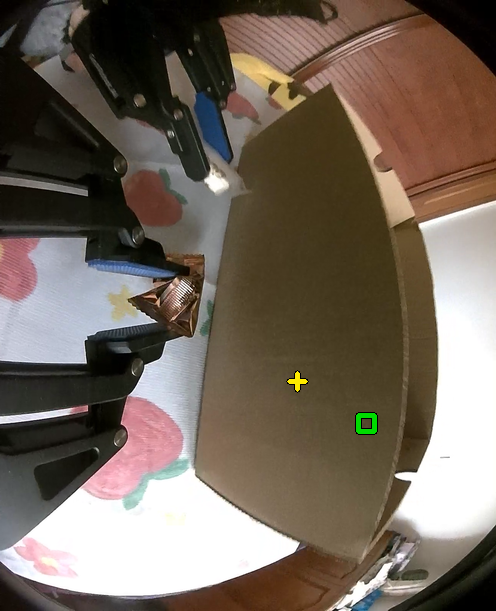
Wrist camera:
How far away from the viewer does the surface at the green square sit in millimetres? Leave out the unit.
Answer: 63
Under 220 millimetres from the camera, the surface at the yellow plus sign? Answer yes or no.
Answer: yes
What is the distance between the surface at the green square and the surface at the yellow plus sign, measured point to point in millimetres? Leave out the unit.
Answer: 35
